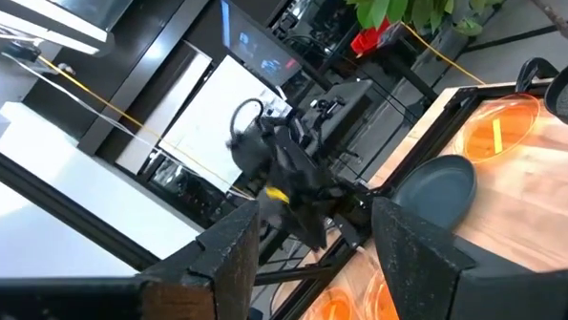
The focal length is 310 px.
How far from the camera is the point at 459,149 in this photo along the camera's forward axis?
0.619 m

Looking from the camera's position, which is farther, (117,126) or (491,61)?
(117,126)

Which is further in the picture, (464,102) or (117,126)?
(117,126)

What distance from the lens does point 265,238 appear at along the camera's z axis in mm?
1071

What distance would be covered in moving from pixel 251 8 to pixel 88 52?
5.569 ft

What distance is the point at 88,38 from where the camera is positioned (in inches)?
83.23

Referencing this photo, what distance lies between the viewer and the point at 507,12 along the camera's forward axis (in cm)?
282.5

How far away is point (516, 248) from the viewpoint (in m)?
0.392

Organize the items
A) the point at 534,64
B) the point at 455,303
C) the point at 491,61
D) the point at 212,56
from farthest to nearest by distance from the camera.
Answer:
the point at 212,56, the point at 491,61, the point at 534,64, the point at 455,303

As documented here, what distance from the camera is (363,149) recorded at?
11.422 ft

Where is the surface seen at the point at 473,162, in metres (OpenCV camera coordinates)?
(0.350, 0.005, 0.561)

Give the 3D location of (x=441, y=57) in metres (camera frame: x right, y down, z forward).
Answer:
(1.635, -1.060, 3.161)

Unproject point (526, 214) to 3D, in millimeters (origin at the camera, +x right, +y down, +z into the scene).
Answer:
(329, 74, 411)

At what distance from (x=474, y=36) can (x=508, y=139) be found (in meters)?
3.220

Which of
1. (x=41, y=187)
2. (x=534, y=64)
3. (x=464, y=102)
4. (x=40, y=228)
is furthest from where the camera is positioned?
(x=40, y=228)

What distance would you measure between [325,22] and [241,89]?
1.166m

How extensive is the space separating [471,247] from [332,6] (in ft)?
11.998

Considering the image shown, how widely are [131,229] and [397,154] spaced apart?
339.0 centimetres

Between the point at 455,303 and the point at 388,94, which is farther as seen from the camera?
the point at 388,94

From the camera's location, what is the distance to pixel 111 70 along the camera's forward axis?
3387 millimetres

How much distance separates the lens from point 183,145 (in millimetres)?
3548

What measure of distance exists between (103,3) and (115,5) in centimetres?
14.9

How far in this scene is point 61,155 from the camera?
11.215 feet
